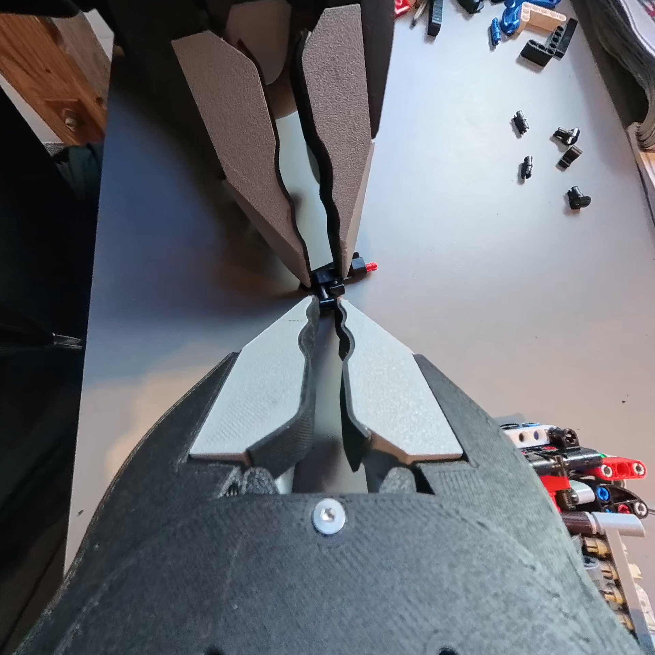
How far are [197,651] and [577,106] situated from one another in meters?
0.36

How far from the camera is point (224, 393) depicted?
80 millimetres

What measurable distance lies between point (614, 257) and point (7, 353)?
36.0 centimetres

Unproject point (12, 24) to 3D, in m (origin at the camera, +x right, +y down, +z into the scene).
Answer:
(-0.661, -0.635, 0.576)

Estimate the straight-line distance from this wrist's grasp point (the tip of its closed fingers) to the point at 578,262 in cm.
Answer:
17.1

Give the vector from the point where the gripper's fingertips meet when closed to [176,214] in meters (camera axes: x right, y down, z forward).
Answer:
(-0.086, -0.051, 0.005)

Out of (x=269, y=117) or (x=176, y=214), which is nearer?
(x=269, y=117)

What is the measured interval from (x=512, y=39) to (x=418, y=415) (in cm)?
33.2

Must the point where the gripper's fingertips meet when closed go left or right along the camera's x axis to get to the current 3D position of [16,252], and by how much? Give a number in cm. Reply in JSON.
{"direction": "left", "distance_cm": 16.1}

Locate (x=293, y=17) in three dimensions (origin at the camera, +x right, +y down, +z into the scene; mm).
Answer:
(-13, -119, 106)

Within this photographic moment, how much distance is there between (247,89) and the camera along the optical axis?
99 millimetres

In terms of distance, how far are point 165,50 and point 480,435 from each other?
15.0 centimetres

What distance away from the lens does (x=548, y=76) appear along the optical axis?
222mm

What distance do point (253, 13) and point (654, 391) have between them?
0.28m

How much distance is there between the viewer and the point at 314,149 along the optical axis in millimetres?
122

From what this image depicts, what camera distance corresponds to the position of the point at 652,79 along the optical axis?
201 millimetres

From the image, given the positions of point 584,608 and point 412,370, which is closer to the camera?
point 584,608

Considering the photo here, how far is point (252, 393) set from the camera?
0.08m

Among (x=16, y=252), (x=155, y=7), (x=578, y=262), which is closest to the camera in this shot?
(x=155, y=7)

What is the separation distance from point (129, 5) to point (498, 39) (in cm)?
27.2

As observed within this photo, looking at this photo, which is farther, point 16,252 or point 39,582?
point 39,582

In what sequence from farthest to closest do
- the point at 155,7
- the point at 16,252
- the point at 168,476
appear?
the point at 16,252, the point at 155,7, the point at 168,476

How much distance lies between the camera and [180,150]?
16.9 cm

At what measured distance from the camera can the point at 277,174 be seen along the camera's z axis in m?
0.11

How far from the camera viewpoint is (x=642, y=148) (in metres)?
0.21

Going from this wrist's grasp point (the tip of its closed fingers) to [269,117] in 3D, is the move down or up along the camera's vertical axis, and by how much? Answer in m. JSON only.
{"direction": "up", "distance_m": 0.066}

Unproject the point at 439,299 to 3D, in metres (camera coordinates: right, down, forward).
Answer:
(0.067, -0.017, 0.164)
